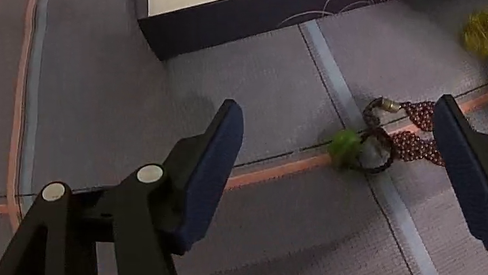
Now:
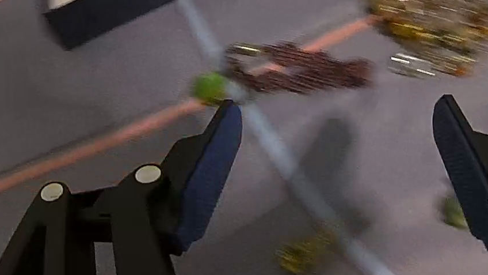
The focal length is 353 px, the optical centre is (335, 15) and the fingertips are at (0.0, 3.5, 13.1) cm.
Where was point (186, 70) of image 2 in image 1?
[308, 114]
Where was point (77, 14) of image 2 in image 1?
[183, 24]
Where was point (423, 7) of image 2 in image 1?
out of view
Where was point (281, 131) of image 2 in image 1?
[413, 206]
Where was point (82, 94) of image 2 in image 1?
[175, 118]
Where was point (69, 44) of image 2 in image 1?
[163, 51]
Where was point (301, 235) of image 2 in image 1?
out of view
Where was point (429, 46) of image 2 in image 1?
out of view
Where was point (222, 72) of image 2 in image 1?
[357, 128]
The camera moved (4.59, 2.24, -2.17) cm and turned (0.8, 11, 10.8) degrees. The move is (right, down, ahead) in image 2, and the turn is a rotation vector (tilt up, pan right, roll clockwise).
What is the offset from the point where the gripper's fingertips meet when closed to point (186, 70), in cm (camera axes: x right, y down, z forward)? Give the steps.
Match in image 1: (308, 114)
Lens distortion: too large to triangulate
Depth ≈ 16.7 cm
Right of the camera ≈ -7.6 cm
Down from the camera ≈ 2.8 cm
Offset = (right, down, depth) - fingertips = (-7.6, 2.8, 16.7) - (0.0, 3.5, 13.1) = (-7.6, -0.7, 3.6) cm
Between the fingers? no
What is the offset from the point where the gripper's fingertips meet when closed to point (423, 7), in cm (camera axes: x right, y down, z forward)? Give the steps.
Match in image 1: out of view, so can't triangulate
Depth ≈ 20.3 cm
Right of the camera = (x - centre x) × depth / focal length = (423 - 335) × 20.3 / 353 = 5.1 cm
Down from the camera = (y - centre y) × depth / focal length = (7 - 15) × 20.3 / 353 = -0.5 cm
Offset = (right, down, depth) - fingertips = (5.1, -0.5, 20.3) - (0.0, 3.5, 13.1) = (5.1, -4.0, 7.2) cm
Between the fingers? no
